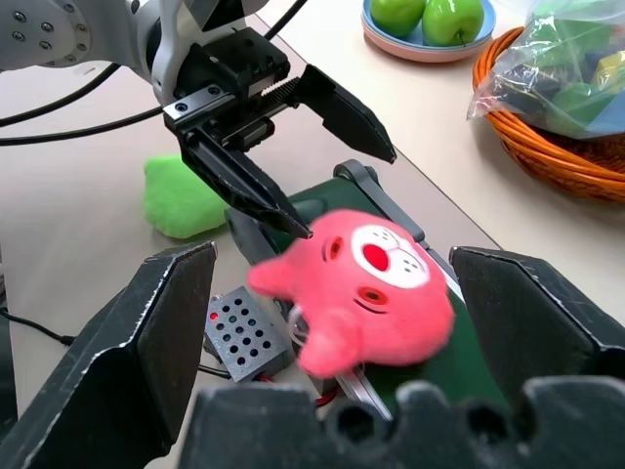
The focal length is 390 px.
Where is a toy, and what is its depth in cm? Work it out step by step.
Position in the image: (367, 288)
Endpoints: (312, 225), (400, 364)
Size in the image = √((400 − 312)² + (364 − 225)²) = 165 px
Real size ≈ 9.1 cm
Distance from the camera = focal length × real size ÷ size in the image = 390 × 9.1 ÷ 165 = 21.5 cm
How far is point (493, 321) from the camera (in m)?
0.082
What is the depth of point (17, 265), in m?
0.324
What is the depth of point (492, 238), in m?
0.351
